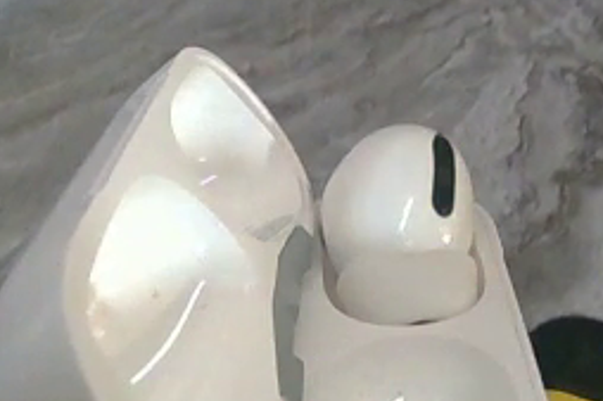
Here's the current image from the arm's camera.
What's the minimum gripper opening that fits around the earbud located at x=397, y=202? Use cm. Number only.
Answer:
1.3
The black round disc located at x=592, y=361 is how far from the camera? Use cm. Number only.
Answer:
34.4
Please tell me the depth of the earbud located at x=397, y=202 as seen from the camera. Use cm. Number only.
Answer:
8.2
